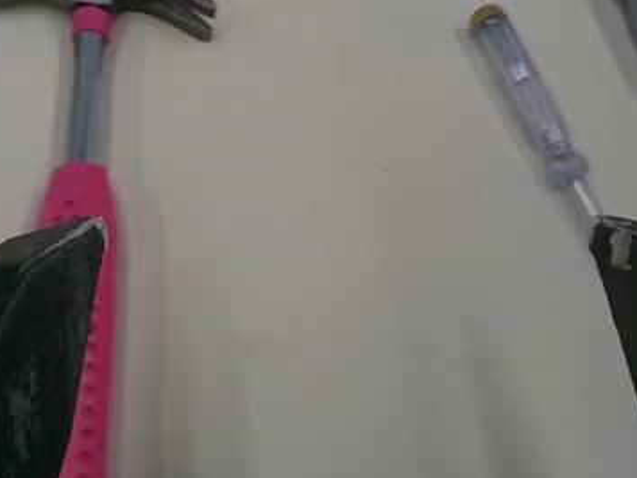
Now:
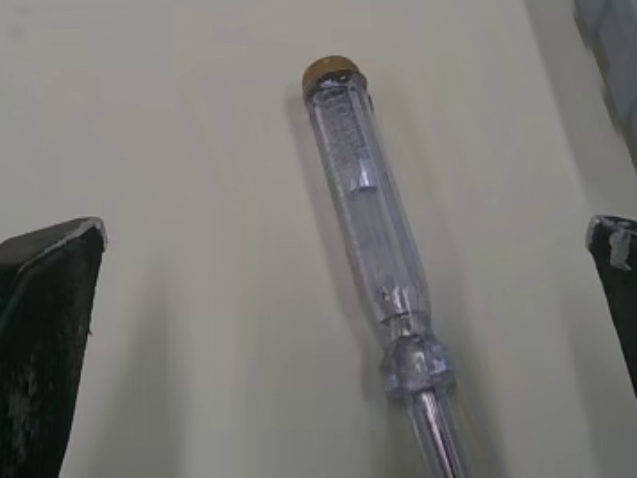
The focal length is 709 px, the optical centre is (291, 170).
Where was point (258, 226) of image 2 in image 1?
[465, 102]
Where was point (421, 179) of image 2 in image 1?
[544, 76]
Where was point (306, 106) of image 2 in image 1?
[473, 34]
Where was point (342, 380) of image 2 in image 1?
[529, 180]
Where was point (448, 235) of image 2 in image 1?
[564, 105]
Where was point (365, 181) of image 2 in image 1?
[524, 75]
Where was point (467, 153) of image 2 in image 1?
[565, 61]
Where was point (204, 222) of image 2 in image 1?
[435, 100]
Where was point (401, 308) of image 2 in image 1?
[554, 140]
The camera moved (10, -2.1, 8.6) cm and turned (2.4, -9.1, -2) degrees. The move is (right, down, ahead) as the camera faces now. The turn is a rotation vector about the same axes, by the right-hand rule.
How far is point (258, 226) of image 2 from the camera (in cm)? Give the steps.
Match in image 1: (465, 102)
Lens distortion: small
Without the rotation = (465, 102) rotated by (-2.4, 9.1, 2) degrees = (591, 138)
Parallax in x = 591 - 258 = 333 px
Pixels from centre = 591 - 291 = 300 px
Depth = (focal length · move right - pixels from centre · move ahead) / parallax = (709 · 10 - 300 · 8.6) / 333 = (7090 - 2580) / 333 = 4510 / 333 = 13.5 cm
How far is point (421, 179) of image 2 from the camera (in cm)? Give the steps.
Match in image 1: (544, 76)
Lens distortion: small
Without the rotation = (544, 76) rotated by (-2.4, 9.1, 2) degrees = (681, 112)
Parallax in x = 681 - 421 = 260 px
Pixels from centre = 681 - 291 = 390 px
Depth = (focal length · move right - pixels from centre · move ahead) / parallax = (709 · 10 - 390 · 8.6) / 260 = (7090 - 3354) / 260 = 3736 / 260 = 14.4 cm
